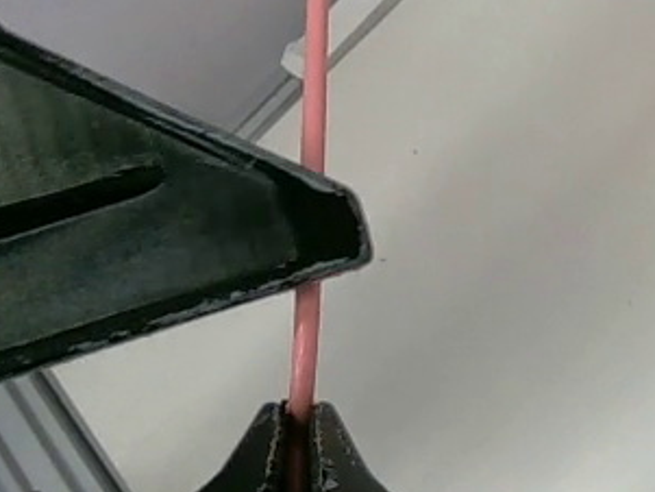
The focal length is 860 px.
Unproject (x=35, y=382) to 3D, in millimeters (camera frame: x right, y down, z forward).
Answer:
(-210, 98, 606)

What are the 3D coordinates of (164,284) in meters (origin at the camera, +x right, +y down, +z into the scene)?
(-0.026, 0.006, 0.135)

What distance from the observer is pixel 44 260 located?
13.5cm

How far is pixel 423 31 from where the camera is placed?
60.8cm

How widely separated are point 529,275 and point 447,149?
106 millimetres

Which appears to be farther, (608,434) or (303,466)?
(608,434)

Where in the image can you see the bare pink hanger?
(314, 99)

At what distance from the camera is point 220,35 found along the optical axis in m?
0.631

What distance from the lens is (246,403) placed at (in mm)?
543

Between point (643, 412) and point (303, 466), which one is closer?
point (303, 466)

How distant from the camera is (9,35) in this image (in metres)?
0.131

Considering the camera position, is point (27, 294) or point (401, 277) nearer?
point (27, 294)

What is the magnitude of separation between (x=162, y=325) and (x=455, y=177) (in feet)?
1.434

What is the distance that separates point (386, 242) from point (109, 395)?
8.56 inches

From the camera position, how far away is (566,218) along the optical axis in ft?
1.695

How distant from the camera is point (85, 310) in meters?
0.134

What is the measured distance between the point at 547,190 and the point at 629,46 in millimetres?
109

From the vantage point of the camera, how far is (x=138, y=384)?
0.578 m
